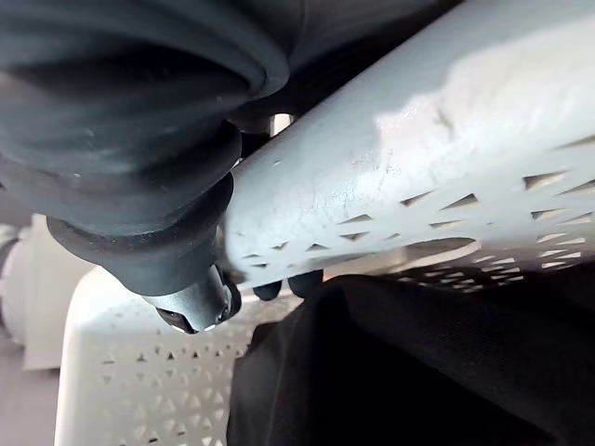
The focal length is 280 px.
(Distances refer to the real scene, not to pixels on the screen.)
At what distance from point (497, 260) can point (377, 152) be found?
7.4cm

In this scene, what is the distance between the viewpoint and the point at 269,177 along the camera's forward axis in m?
0.07

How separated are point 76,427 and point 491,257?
0.21 metres

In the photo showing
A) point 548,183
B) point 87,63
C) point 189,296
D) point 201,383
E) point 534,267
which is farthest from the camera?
point 201,383

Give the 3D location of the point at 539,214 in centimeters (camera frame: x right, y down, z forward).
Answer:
(6.2, -0.5, 6.8)

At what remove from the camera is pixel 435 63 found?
0.151 feet

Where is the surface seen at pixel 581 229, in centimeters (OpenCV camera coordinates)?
(8.1, -0.1, 7.6)

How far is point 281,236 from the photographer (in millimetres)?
75

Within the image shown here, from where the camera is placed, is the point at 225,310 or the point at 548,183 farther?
the point at 225,310

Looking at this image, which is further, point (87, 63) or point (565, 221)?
point (565, 221)

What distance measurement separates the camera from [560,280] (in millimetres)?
112

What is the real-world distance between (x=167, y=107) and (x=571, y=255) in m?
0.13

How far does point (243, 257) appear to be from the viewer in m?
0.09

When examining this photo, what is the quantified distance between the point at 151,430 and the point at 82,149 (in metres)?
0.19

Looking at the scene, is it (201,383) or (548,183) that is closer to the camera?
(548,183)

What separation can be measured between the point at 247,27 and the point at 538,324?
0.335 ft

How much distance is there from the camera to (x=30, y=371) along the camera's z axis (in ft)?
1.12

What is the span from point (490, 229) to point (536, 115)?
3.9cm

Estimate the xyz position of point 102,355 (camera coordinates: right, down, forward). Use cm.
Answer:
(-10.5, 6.9, 15.7)

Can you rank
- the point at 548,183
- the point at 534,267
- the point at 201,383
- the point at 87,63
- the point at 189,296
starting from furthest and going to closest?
1. the point at 201,383
2. the point at 534,267
3. the point at 189,296
4. the point at 548,183
5. the point at 87,63

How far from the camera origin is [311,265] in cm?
9.2

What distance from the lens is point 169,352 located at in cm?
17.6

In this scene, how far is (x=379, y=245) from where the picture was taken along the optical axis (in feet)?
0.26
